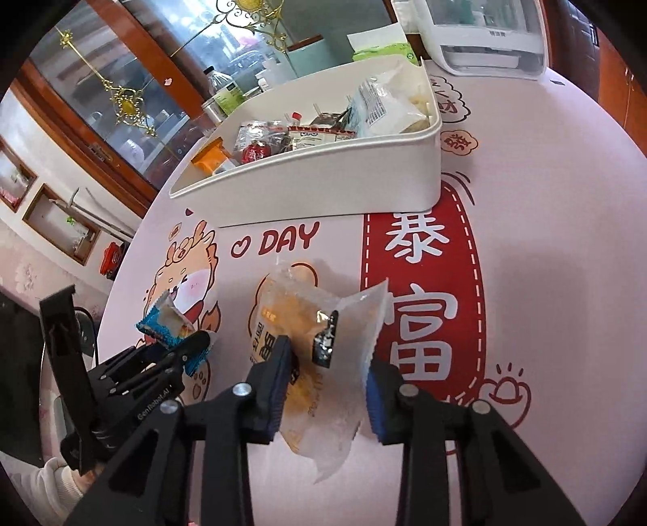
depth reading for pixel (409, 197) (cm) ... 18.6
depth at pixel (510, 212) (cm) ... 16.6
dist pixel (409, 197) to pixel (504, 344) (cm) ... 13.5
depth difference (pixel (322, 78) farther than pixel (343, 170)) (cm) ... 11.0
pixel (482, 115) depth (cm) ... 22.9
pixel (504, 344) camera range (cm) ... 13.0
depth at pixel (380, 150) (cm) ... 14.6
